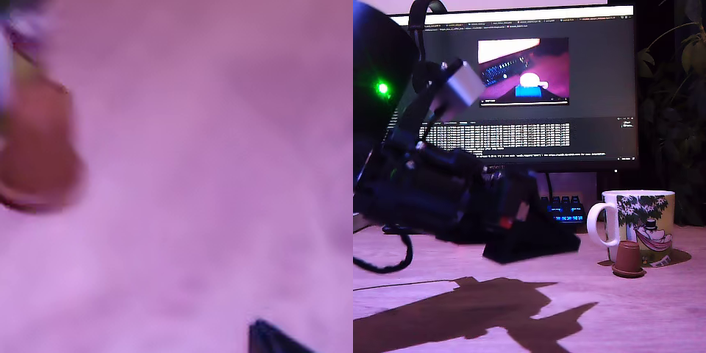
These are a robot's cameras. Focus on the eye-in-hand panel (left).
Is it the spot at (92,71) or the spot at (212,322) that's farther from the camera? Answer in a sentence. From the camera's viewpoint, the farther of the spot at (92,71) and the spot at (212,322) is the spot at (92,71).
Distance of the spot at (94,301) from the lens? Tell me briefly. The depth of the spot at (94,301) is 19.3 cm.
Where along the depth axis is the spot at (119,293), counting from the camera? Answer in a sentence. From the viewpoint of this photo, the spot at (119,293) is 19.5 cm away.
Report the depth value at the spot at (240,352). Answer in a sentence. From the look of it, the spot at (240,352) is 18.9 cm from the camera.
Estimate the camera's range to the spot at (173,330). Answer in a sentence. The photo places the spot at (173,330) at a depth of 18.9 cm.
